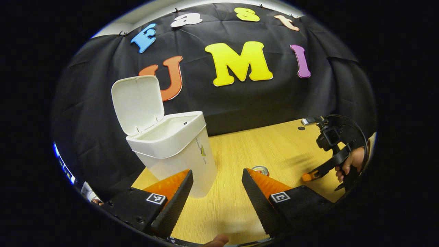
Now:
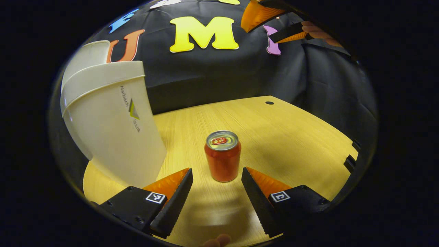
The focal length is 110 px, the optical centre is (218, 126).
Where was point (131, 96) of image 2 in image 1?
[201, 143]
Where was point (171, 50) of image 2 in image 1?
[215, 84]
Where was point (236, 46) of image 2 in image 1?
[271, 76]
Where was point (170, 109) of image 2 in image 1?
[217, 133]
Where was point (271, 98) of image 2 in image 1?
[303, 122]
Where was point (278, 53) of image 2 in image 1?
[308, 75]
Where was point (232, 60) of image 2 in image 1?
[269, 91]
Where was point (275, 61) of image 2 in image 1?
[306, 83]
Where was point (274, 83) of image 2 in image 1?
[306, 105]
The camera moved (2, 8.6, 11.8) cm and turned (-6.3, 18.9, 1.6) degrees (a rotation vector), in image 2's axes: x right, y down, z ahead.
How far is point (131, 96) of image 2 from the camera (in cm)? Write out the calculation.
In image 1: (201, 143)
Lens distortion: too large to triangulate
Depth ≈ 15.0 cm
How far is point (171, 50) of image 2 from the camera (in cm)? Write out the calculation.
In image 1: (215, 84)
Lens distortion: too large to triangulate
Depth ≈ 34.5 cm
